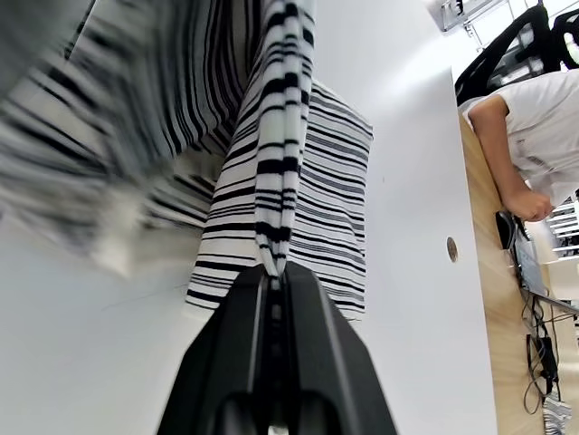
The estimated depth of the point at column 286, row 173 from the camera is 80 mm.
Looking through the camera, the point at column 43, row 271 is about 131 mm away.
For the point at column 364, row 366 versus the fabric at column 276, row 172, the deeper object is the fabric at column 276, row 172.
The depth of the point at column 482, row 128 exceeds that of the point at column 52, row 331 by 623 mm.
The distance from the camera to the point at column 528, row 285 is 718 mm.
The camera depth at the point at column 122, row 356 is 143 mm.
The straight-line distance between the fabric at column 276, row 172 and the point at column 122, row 356 is 131 mm.
